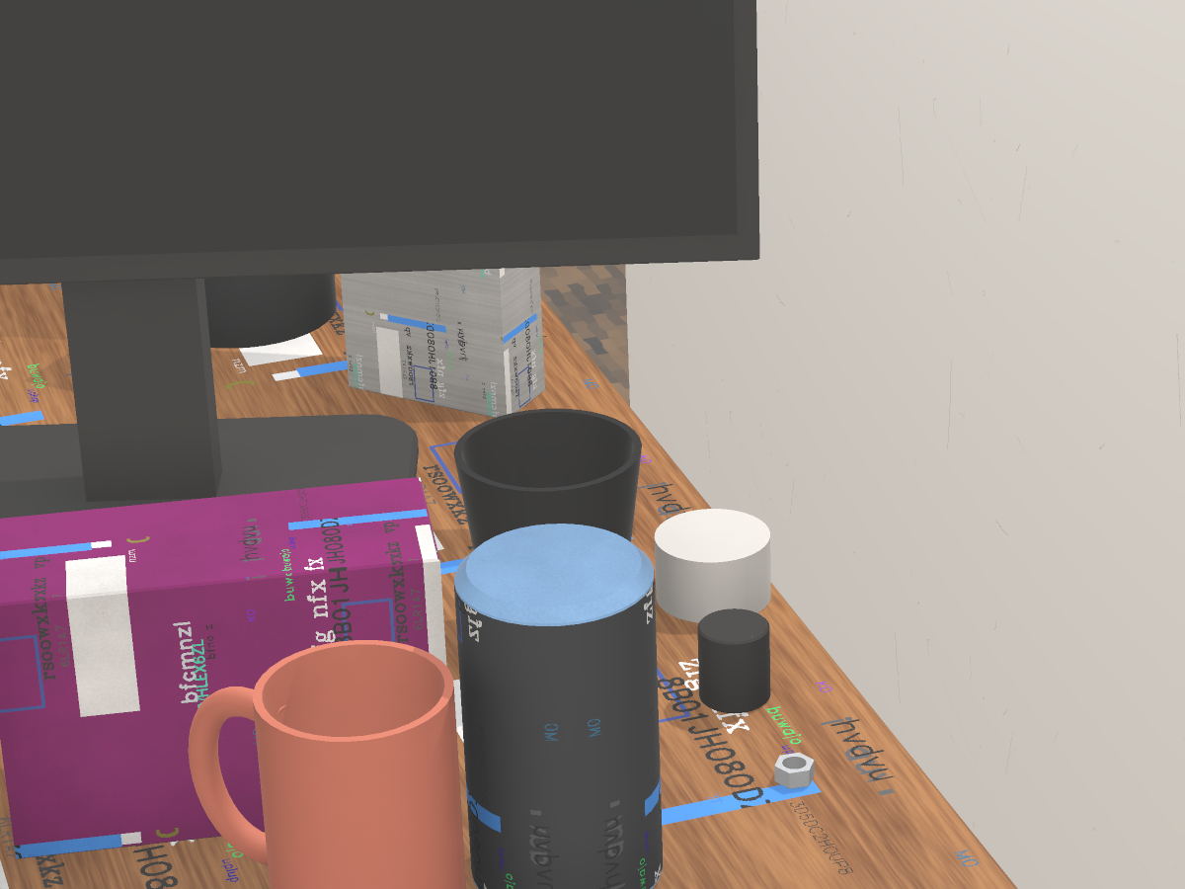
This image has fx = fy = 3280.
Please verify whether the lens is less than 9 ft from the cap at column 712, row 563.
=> Yes.
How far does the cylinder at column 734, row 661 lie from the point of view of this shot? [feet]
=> About 4.0 ft.
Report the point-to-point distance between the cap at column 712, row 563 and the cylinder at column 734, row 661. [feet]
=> It's about 0.2 ft.
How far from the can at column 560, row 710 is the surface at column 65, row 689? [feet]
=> About 0.6 ft, straight-line.
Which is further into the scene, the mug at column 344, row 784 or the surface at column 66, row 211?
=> Farther: the surface at column 66, row 211
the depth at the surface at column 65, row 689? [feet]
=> Roughly 3.7 ft.
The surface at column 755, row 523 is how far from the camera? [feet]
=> It's about 4.3 ft away.
